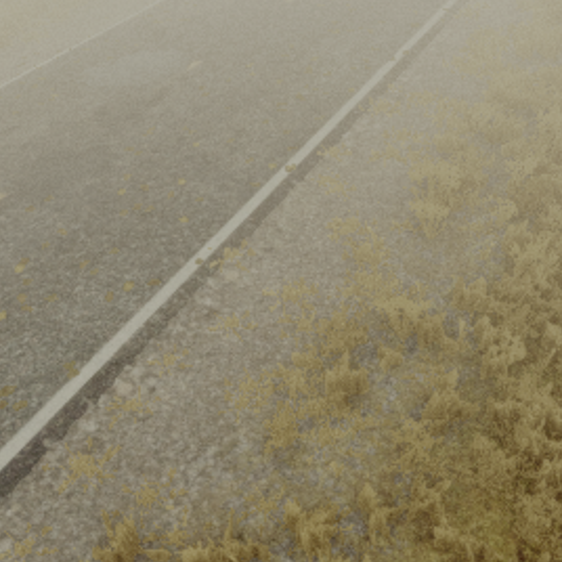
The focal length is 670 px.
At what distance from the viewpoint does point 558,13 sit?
13.7 meters

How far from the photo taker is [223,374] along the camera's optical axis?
285 inches

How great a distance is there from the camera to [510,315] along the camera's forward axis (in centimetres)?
696

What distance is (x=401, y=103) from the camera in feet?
38.7

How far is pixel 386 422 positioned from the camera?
6279 mm

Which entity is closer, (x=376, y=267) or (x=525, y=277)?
(x=525, y=277)

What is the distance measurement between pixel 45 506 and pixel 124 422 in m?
1.06

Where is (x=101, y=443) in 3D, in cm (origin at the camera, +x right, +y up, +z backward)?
(-171, -162, -676)

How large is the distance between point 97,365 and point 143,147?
4.78m

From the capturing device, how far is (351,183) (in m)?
9.93

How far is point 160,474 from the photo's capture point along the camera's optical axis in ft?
20.8

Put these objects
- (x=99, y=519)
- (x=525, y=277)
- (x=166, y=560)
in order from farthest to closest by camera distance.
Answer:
(x=525, y=277), (x=99, y=519), (x=166, y=560)

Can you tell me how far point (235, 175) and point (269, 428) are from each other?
15.6 feet

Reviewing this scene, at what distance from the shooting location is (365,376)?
255 inches

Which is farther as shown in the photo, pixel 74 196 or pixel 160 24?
pixel 160 24

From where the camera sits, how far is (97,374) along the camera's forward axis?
7376 millimetres

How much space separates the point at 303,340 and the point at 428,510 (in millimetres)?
2507

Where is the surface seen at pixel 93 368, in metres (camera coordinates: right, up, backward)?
(-1.95, -0.96, -7.43)

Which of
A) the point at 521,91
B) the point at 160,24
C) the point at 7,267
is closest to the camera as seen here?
the point at 7,267

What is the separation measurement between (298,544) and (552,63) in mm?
10470

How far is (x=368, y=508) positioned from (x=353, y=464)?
1.67 ft

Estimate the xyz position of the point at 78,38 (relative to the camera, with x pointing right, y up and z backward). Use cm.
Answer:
(-453, 551, -1680)

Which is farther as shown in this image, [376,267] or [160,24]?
[160,24]
